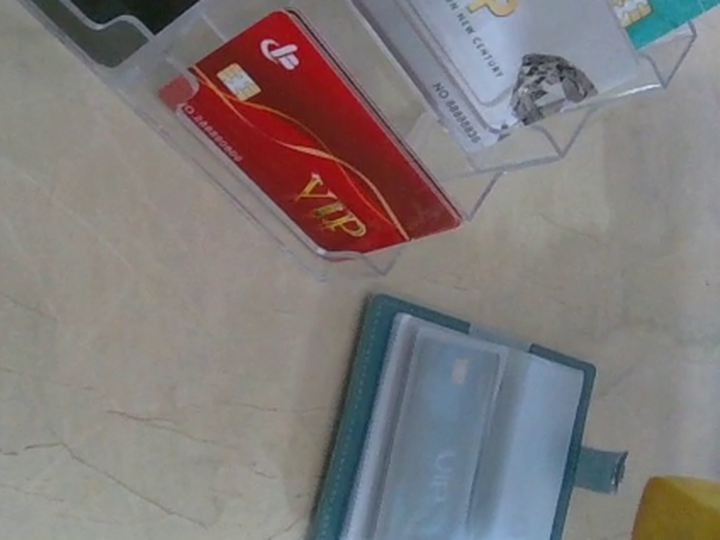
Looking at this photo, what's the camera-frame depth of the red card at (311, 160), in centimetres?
20.2 centimetres
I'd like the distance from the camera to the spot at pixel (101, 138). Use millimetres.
187 millimetres
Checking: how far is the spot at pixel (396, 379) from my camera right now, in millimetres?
259 millimetres
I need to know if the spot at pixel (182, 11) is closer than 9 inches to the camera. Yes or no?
Yes
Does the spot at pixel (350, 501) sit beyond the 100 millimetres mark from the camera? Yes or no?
Yes
